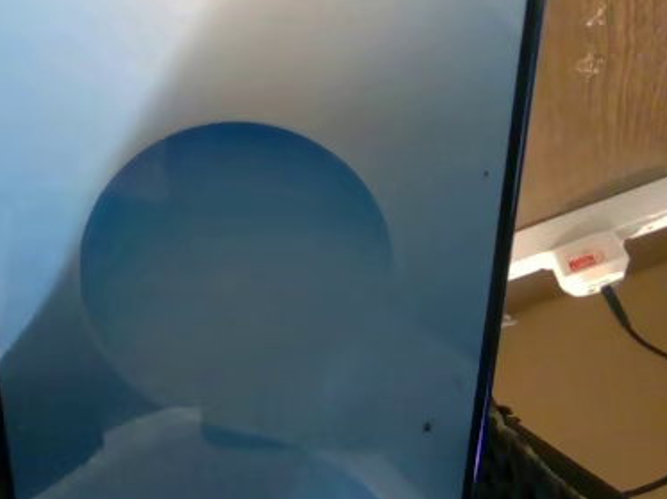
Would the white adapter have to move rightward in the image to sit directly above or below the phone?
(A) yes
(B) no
B
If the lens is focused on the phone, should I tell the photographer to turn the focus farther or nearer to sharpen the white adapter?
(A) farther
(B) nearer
A
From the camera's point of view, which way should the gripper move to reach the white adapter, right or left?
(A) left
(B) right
B
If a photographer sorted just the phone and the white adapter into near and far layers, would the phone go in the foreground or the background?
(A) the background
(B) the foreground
B
